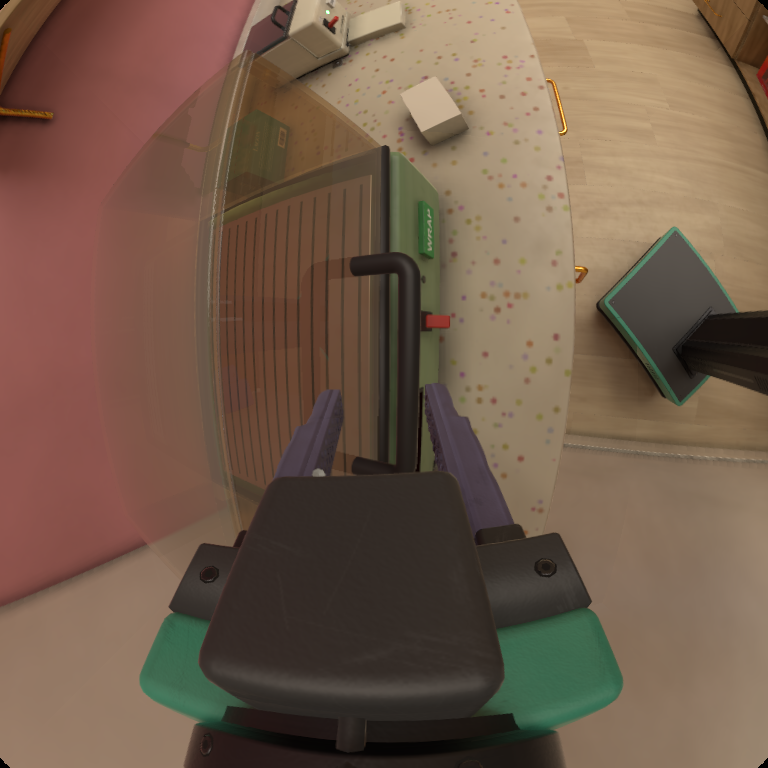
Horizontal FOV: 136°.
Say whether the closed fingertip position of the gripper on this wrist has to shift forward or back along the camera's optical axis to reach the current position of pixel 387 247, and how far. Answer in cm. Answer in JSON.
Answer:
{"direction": "forward", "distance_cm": 10.0}

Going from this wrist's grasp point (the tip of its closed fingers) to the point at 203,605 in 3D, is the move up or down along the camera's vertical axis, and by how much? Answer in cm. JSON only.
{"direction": "down", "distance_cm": 3.3}

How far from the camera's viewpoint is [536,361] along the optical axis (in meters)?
0.354

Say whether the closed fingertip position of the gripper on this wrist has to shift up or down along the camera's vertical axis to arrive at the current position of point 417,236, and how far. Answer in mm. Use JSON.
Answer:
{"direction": "up", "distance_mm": 161}

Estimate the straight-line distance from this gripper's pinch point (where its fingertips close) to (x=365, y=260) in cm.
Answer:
11.2

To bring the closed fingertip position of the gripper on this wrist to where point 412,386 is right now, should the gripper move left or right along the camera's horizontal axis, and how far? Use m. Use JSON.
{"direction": "right", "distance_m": 0.020}

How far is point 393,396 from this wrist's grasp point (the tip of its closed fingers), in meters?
0.139

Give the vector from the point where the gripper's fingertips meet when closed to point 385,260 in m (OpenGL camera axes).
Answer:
(0.001, 0.095, -0.046)

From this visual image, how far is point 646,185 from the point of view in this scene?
2.616 feet

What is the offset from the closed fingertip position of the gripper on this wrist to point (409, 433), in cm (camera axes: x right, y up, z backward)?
(1.8, -2.6, -5.9)

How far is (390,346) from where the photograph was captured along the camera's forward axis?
0.981ft

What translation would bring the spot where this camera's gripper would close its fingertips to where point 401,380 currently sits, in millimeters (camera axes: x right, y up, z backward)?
(12, 11, -54)

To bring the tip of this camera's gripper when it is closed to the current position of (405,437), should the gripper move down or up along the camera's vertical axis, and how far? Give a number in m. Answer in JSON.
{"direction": "down", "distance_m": 0.029}

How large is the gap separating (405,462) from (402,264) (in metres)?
0.140

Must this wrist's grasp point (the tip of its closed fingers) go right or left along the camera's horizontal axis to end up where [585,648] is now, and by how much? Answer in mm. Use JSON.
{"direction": "right", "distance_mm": 32}

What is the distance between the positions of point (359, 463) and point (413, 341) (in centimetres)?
10.8

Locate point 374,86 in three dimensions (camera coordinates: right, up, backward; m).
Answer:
(-0.016, 0.498, -0.379)

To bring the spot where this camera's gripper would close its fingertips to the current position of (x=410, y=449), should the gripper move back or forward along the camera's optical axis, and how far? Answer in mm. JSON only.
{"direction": "forward", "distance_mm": 62}

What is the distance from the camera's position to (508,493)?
0.393 m
